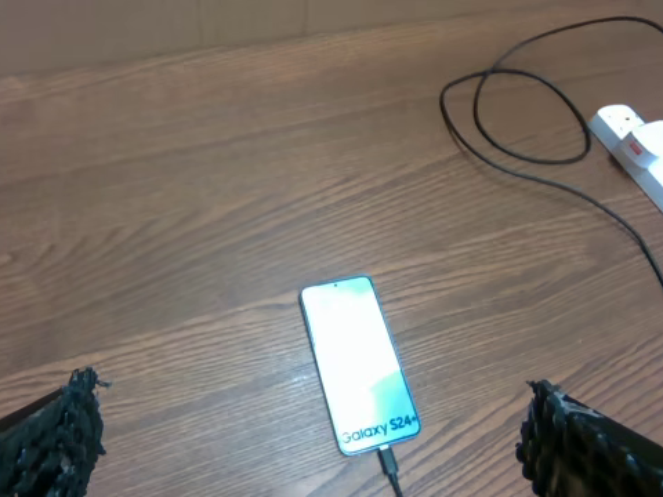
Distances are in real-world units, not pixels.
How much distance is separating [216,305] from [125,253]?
0.109m

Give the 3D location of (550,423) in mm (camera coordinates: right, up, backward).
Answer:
(43, -34, -88)

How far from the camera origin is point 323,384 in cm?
40.4

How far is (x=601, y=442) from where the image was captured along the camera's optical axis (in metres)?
0.073

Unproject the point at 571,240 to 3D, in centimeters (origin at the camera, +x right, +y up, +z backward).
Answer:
(28.0, 0.9, -53.2)

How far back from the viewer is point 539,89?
25.94 inches

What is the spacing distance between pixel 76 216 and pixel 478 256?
1.417 feet

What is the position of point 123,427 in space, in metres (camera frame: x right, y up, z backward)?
(-0.174, -0.150, -0.368)

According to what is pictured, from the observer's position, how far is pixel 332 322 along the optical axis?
0.432 meters

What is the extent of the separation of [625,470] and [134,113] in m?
0.578

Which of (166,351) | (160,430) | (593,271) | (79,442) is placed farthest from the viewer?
(593,271)

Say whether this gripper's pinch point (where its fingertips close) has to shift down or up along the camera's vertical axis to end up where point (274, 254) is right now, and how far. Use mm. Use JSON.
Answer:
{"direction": "up", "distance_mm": 27}

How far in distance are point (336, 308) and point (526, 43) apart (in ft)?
1.824

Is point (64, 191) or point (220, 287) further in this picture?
point (64, 191)

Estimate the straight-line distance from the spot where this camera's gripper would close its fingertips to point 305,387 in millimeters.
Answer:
324

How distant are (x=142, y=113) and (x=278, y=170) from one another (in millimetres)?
182

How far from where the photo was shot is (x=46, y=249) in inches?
17.10

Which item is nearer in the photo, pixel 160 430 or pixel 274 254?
pixel 160 430

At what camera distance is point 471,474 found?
1.282ft

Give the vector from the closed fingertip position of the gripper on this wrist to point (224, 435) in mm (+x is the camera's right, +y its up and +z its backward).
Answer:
(-87, -125, -282)

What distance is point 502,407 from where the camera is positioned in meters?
0.423

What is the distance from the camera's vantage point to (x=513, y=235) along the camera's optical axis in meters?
0.523

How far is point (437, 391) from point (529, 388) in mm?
93

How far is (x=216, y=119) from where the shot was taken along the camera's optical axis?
0.547 m

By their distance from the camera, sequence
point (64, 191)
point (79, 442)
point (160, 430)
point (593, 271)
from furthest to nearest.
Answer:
point (593, 271) → point (64, 191) → point (160, 430) → point (79, 442)

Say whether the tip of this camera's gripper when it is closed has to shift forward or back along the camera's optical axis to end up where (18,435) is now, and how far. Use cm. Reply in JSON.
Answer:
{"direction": "back", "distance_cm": 2.7}
